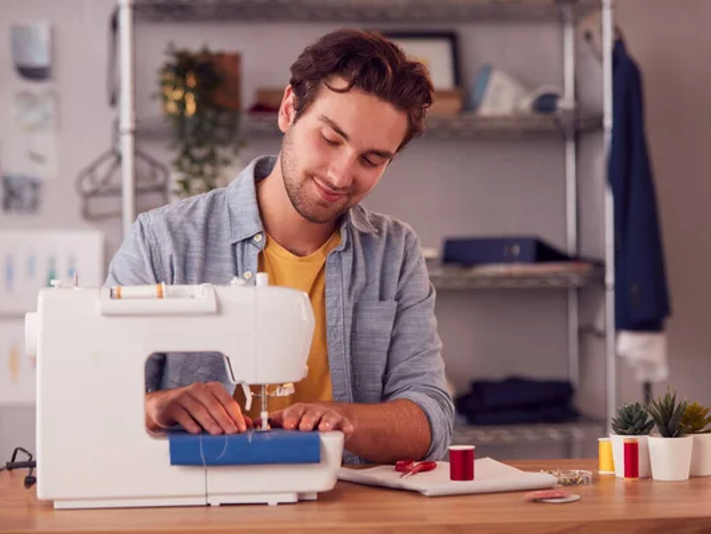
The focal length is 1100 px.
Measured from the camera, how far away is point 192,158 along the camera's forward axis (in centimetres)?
368

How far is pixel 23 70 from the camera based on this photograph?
3.93 metres

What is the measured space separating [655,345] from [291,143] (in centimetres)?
193

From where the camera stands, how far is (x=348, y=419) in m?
1.90

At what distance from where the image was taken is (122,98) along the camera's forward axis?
354 cm

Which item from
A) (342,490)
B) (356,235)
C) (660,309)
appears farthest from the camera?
(660,309)

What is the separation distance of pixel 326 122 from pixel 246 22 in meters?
2.00

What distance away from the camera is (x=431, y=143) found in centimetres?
404

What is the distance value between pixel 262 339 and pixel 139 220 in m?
0.61

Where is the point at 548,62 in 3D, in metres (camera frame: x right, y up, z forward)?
(0.72, 0.76, 4.09)

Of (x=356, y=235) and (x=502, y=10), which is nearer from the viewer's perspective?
(x=356, y=235)

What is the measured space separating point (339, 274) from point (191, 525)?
85 centimetres

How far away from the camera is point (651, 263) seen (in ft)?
11.9

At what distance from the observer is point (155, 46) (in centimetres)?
396

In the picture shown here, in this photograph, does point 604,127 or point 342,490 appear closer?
point 342,490

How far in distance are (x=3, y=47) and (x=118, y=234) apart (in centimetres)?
78

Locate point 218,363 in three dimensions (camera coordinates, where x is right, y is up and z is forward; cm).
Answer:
(-27, -19, 215)

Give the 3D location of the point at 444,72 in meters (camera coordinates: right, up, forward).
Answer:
(0.32, 0.69, 3.94)

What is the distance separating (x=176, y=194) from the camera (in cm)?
367

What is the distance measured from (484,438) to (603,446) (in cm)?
175

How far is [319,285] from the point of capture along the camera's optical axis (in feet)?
7.41

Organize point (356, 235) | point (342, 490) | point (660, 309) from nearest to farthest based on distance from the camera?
1. point (342, 490)
2. point (356, 235)
3. point (660, 309)

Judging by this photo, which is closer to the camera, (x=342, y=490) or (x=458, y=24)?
(x=342, y=490)
